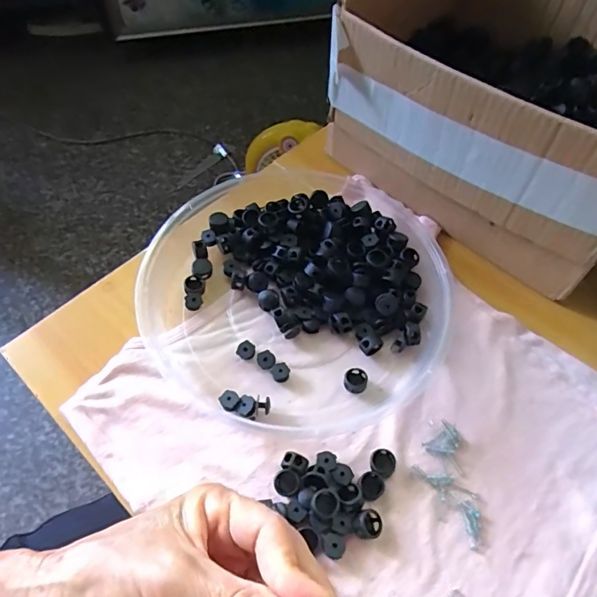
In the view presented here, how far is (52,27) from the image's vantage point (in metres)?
1.379

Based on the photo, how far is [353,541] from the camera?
0.297 meters

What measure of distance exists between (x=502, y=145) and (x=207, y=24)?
4.214 ft

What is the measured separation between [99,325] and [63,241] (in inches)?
31.17

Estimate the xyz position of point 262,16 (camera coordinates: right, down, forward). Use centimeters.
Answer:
(-10.4, -80.9, 135.8)

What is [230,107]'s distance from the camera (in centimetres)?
142.3

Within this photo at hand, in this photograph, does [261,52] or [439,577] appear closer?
[439,577]

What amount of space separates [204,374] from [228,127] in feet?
3.466

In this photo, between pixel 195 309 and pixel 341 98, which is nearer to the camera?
pixel 195 309

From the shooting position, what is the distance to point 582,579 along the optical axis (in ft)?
0.944

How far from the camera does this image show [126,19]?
130.0cm

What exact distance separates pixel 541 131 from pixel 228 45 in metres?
1.302

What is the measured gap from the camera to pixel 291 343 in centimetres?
37.4

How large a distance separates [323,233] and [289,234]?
0.028 m

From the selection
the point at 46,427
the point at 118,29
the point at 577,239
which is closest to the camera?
the point at 577,239

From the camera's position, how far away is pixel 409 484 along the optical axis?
12.50 inches

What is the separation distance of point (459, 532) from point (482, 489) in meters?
0.032

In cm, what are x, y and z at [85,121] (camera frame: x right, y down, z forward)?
(-54.8, -45.7, 122.1)

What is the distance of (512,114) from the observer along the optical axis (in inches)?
12.20

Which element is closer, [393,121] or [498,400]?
[498,400]

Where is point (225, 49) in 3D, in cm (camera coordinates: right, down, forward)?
(-21.3, -73.0, 139.1)

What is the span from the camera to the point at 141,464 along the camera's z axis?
1.037 feet

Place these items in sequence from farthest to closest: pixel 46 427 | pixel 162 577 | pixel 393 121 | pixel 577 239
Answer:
pixel 46 427, pixel 393 121, pixel 577 239, pixel 162 577
